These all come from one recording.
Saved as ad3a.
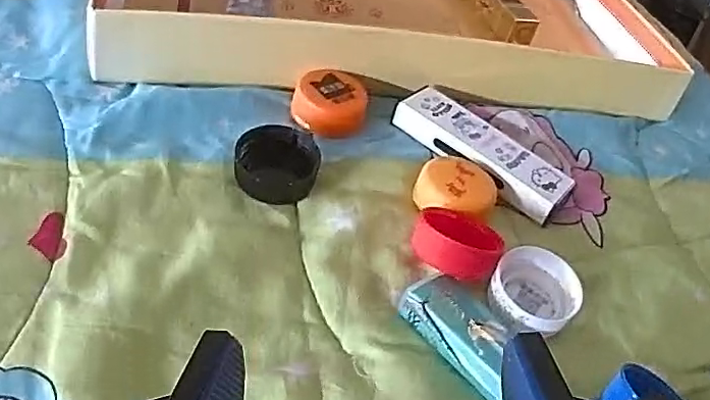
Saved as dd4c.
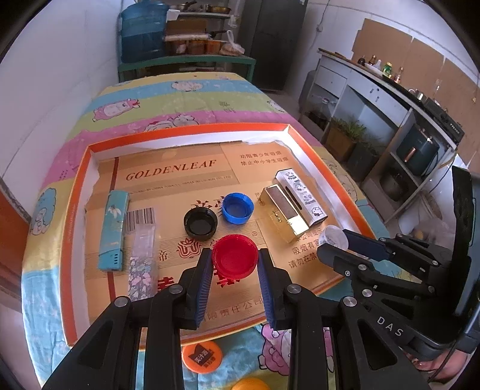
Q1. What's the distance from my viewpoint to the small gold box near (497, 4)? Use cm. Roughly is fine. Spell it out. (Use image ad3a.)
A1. thirty-five centimetres

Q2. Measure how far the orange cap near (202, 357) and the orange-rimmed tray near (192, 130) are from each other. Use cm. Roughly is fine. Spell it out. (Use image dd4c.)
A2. twenty-five centimetres

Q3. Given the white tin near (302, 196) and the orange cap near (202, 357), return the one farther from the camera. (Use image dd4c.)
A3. the white tin

